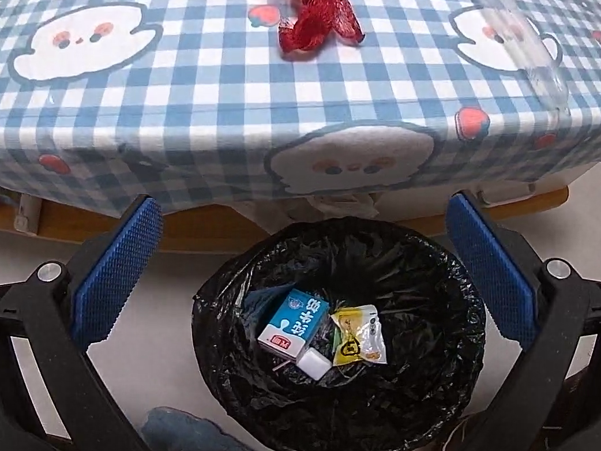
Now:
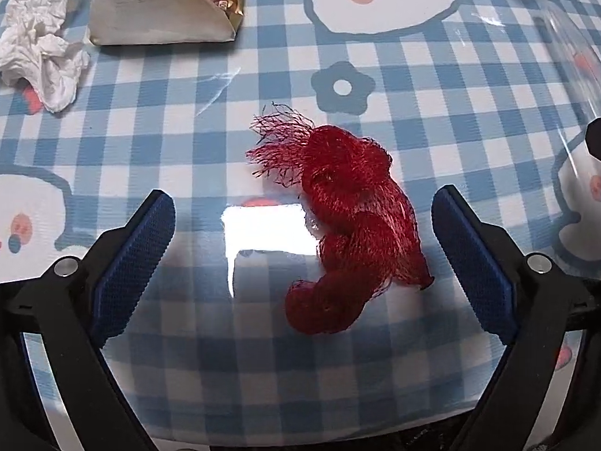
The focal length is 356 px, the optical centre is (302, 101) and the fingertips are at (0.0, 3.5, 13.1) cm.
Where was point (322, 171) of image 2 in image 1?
out of view
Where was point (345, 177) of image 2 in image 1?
out of view
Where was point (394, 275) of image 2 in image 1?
[339, 27]
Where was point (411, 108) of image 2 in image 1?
out of view
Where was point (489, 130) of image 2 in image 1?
out of view
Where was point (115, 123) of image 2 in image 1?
out of view
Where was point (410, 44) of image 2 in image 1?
out of view
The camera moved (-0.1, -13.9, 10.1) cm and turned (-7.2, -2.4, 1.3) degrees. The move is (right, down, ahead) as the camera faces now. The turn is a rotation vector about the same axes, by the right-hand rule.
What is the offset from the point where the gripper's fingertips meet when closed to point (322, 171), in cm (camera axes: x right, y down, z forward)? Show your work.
Match in image 1: out of view, so can't triangulate
Depth by eye ≈ 12.1 cm
Right of the camera = (x − centre x) × depth / focal length = (322 − 302) × 12.1 / 356 = 0.7 cm
Down from the camera = (y − centre y) × depth / focal length = (171 − 101) × 12.1 / 356 = 2.4 cm
Offset = (right, down, depth) − fingertips = (0.7, 2.4, 12.1) − (0.0, 3.5, 13.1) = (0.7, -1.1, -1.0) cm
Between the fingers? maybe
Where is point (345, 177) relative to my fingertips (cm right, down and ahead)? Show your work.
Match in image 1: out of view, so can't triangulate
Depth by eye ≈ 12.0 cm
Right of the camera = (x − centre x) × depth / focal length = (345 − 302) × 12.0 / 356 = 1.4 cm
Down from the camera = (y − centre y) × depth / focal length = (177 − 101) × 12.0 / 356 = 2.6 cm
Offset = (right, down, depth) − fingertips = (1.4, 2.6, 12.0) − (0.0, 3.5, 13.1) = (1.4, -0.9, -1.1) cm
Between the fingers? maybe
